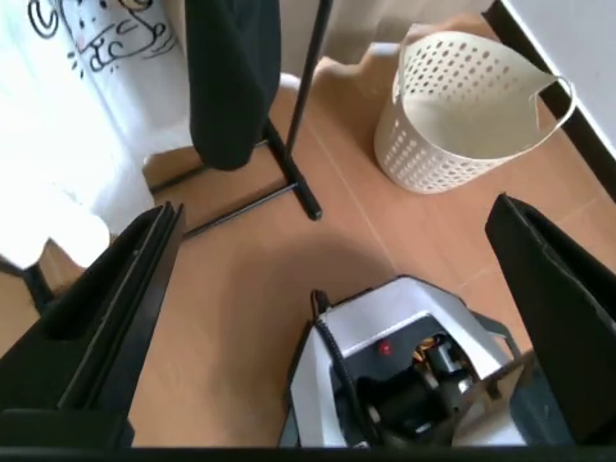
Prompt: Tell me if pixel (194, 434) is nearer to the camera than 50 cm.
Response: No

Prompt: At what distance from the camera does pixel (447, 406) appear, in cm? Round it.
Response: Roughly 95 cm

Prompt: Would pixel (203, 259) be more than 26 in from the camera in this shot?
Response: Yes

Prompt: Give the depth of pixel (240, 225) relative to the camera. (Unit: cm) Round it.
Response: Roughly 125 cm

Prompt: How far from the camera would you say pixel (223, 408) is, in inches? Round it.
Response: Roughly 43 in

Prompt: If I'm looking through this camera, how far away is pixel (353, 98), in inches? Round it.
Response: Roughly 56 in

